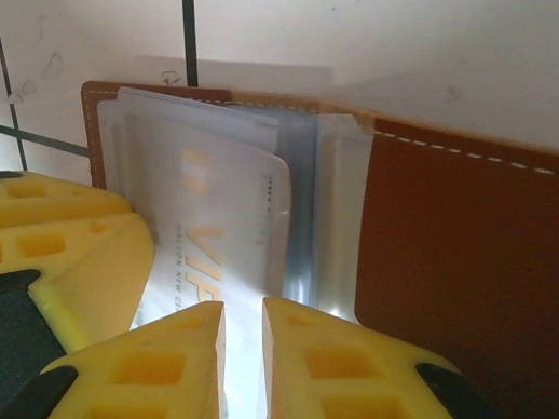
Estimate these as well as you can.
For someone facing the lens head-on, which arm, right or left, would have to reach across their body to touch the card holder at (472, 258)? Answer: Right
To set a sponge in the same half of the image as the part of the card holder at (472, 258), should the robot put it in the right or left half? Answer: Right
